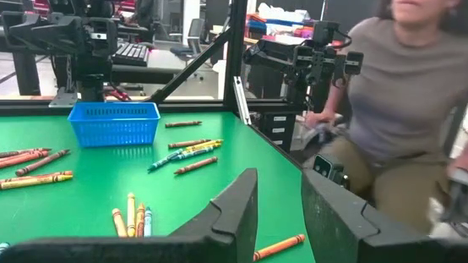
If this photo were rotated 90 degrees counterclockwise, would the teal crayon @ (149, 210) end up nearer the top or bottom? Bottom
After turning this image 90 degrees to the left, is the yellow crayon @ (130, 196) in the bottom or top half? Bottom
